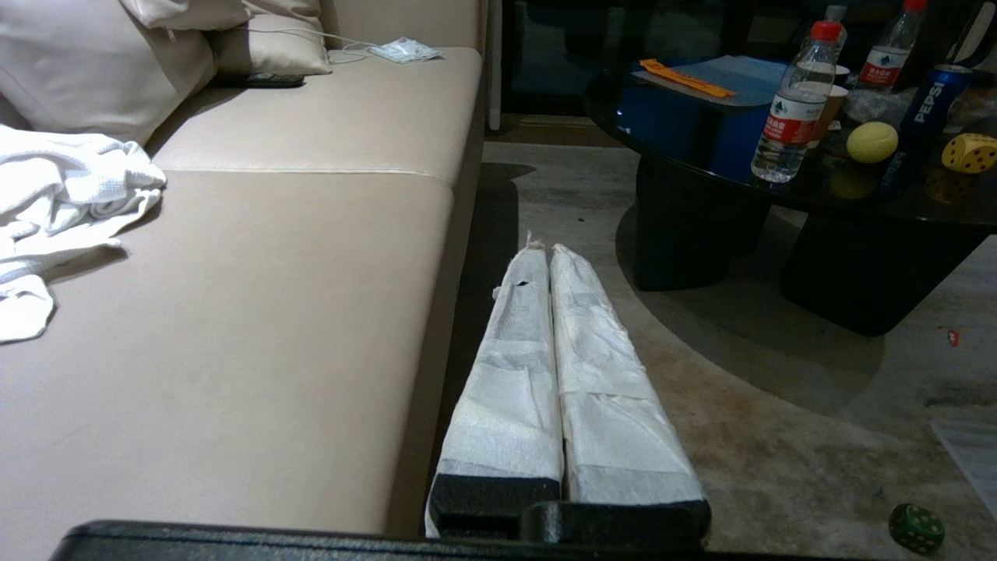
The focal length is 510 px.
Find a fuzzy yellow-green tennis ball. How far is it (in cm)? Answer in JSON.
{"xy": [872, 142], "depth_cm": 78.8}
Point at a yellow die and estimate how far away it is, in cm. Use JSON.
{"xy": [967, 153], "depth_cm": 78.3}
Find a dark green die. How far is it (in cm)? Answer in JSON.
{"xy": [917, 528], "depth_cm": 73.9}
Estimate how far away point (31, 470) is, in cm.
34.4
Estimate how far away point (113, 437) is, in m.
0.365
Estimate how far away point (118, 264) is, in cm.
53.0
